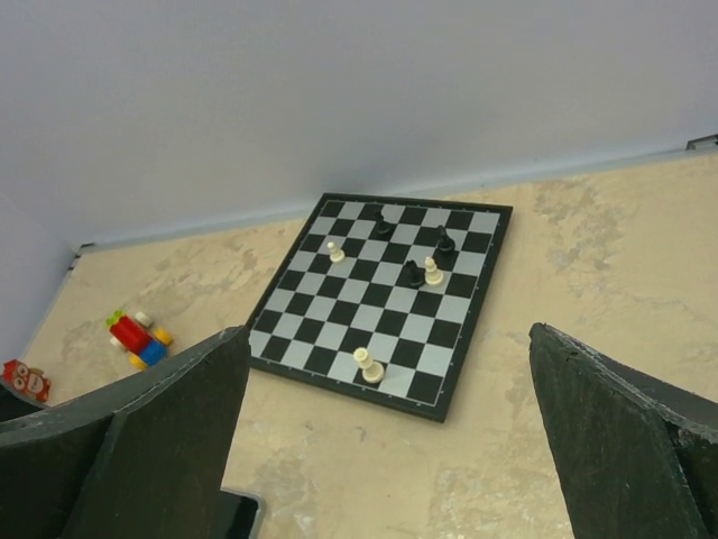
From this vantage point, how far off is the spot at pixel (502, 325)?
58.4cm
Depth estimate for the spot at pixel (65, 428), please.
7.4cm
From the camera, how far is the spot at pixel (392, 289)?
64.6cm
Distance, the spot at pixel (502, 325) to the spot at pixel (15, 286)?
86.4cm
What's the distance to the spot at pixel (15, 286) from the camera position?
91.6cm
